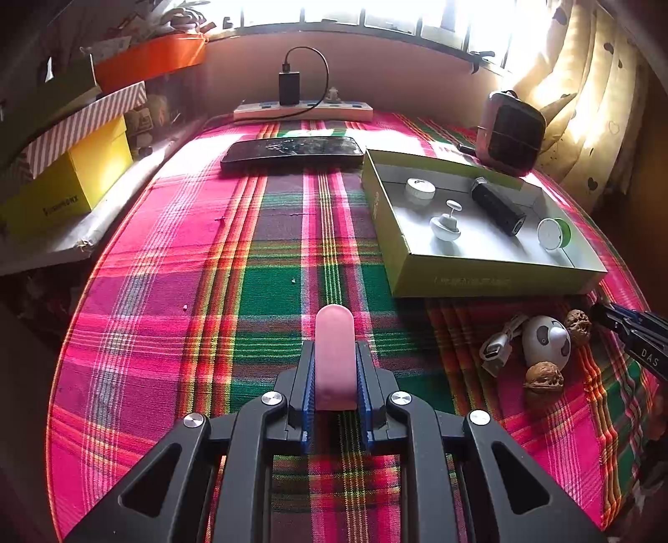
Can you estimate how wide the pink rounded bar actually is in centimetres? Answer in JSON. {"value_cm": 1.7}
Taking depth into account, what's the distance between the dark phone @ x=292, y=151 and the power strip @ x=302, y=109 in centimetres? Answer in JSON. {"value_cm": 20.4}
